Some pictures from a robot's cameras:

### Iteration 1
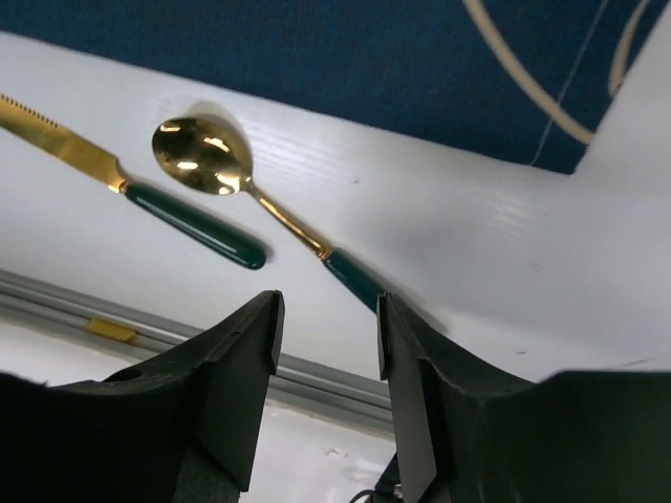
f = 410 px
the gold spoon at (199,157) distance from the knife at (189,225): 4.5cm
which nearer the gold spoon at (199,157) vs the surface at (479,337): the gold spoon at (199,157)

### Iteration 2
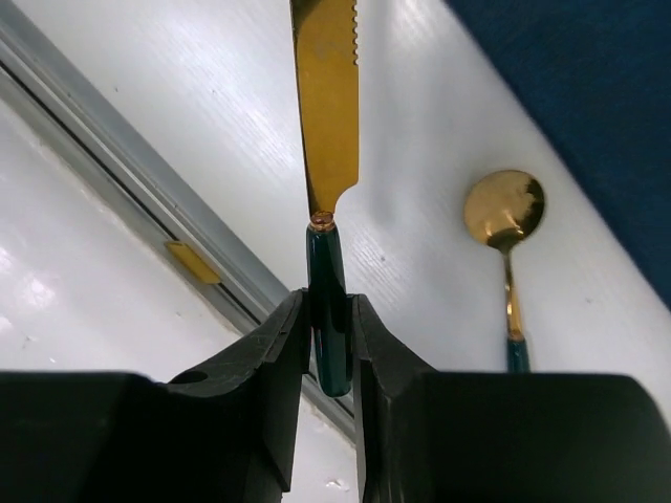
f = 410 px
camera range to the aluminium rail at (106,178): 24.9cm
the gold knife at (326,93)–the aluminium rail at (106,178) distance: 19.3cm

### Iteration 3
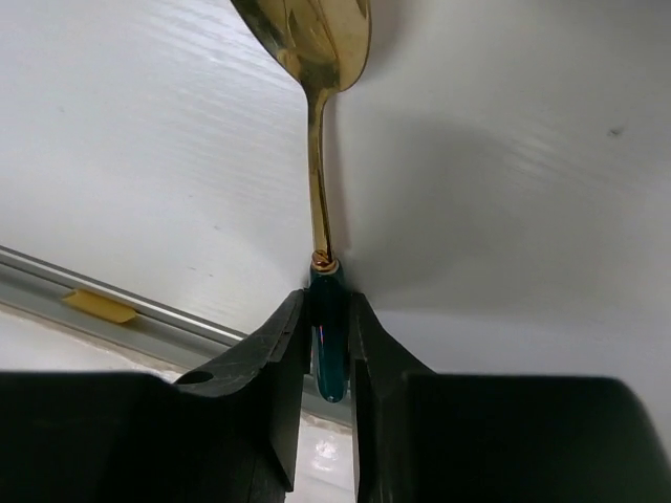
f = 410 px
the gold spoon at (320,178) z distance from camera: 11.3cm
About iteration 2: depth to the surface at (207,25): 20.1cm
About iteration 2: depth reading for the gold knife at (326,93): 11.6cm
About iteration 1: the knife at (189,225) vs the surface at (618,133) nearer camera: the surface at (618,133)
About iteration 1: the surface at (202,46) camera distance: 17.4cm
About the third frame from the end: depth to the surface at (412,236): 21.0cm
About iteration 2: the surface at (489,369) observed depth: 25.8cm
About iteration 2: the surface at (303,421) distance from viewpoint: 29.3cm
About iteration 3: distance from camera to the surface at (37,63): 11.2cm
